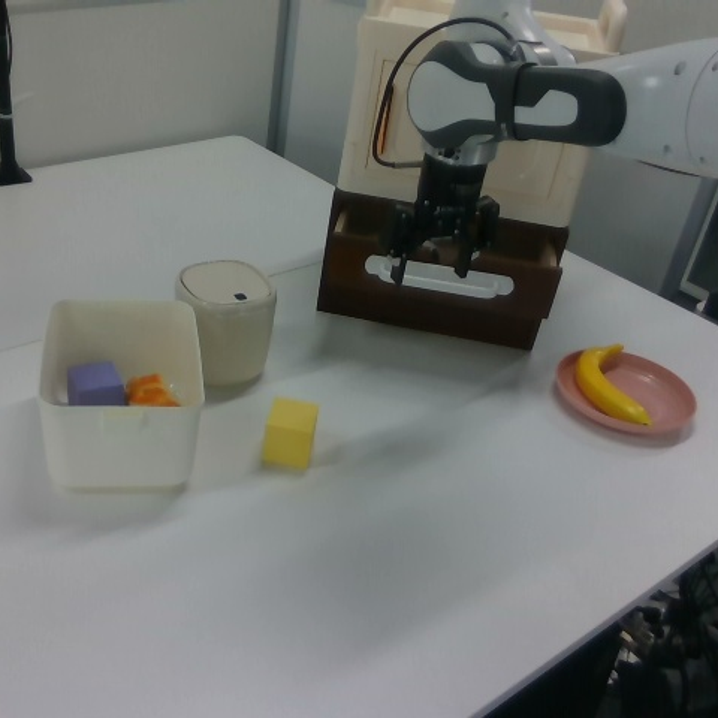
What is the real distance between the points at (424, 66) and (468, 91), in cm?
6.5
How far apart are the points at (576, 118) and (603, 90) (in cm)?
3.1
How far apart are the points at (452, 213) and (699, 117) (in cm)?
42.1
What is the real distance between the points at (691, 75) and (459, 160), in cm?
34.6
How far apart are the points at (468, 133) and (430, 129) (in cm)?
4.2
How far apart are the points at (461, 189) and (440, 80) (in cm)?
20.5
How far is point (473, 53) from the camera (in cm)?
86.8
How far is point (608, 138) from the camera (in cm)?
74.6
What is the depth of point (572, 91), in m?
0.753
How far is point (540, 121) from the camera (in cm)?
78.5
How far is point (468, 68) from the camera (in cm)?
84.6
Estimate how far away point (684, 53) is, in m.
0.710
